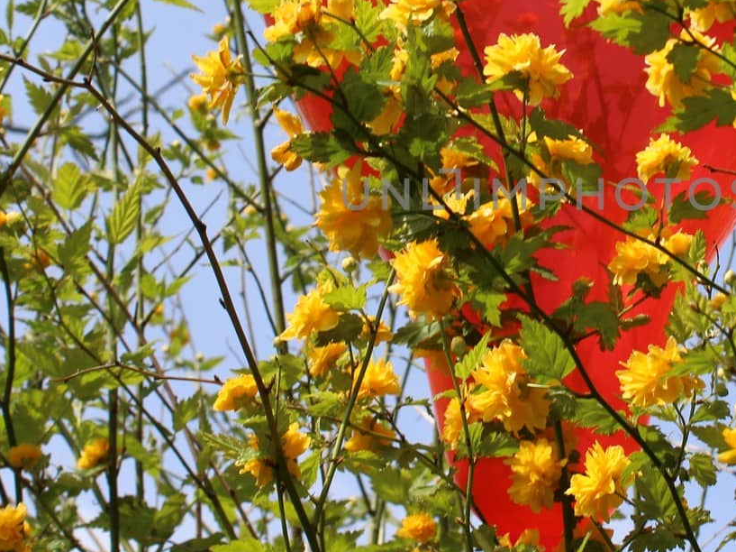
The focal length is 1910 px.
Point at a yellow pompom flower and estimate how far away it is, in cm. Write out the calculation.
Location: (526, 65)
Edge pixels: (486, 48), (565, 81)
Span in the image = sqrt((565 - 486)**2 + (81 - 48)**2) = 86 px
Physical span ~ 3.7 cm
Distance = focal length * physical span / span in the image = 1910 * 3.7 / 86 = 82.2 cm
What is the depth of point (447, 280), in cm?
83.6
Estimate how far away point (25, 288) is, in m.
1.128
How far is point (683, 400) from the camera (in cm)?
86.8
